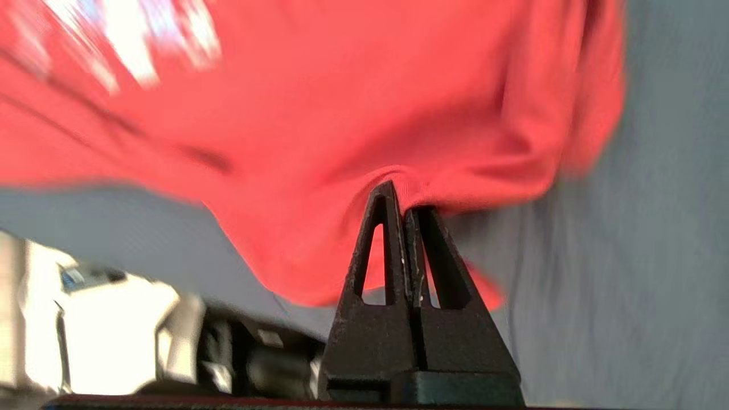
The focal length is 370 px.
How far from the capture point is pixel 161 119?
0.731 ft

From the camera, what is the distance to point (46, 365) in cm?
118.6

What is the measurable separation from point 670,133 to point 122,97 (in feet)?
0.996

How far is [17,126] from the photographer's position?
25.2 cm

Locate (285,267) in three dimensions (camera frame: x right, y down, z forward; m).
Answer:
(-0.046, 0.035, 0.202)

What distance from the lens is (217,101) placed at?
21.0 centimetres

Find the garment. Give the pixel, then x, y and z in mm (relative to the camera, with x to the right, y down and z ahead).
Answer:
(318, 113), at (-26, -48, 189)

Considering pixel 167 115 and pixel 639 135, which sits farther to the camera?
pixel 167 115

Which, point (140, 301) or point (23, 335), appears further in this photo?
point (23, 335)

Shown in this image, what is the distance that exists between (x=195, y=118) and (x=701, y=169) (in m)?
0.254

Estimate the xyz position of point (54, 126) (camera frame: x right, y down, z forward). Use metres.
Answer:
(-0.215, -0.054, 0.244)

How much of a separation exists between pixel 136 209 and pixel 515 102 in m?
0.257

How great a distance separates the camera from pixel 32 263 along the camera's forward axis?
1140mm

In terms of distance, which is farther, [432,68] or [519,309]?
[519,309]

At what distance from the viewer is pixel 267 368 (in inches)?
26.35

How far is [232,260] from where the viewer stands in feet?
0.791

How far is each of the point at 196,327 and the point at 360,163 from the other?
623mm

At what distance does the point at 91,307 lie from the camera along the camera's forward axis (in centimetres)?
109.0
